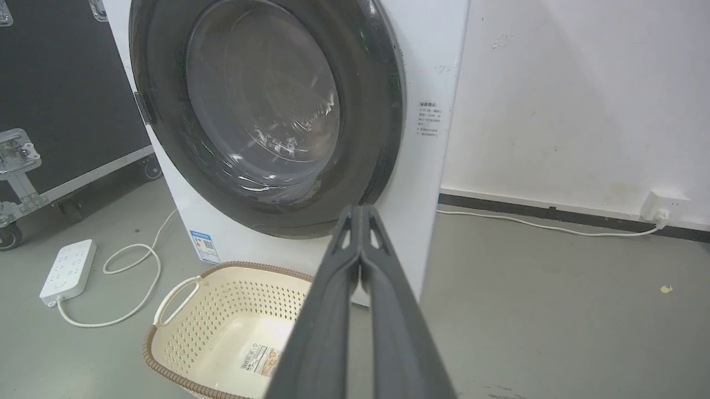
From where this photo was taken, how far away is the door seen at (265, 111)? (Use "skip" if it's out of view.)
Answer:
49.4 cm
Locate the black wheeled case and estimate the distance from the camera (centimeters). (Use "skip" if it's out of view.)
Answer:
(55, 111), 83.5 cm
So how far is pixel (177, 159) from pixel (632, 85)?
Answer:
112.4 cm
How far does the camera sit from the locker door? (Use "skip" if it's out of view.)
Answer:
skip
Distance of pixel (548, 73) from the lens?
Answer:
72.5 cm
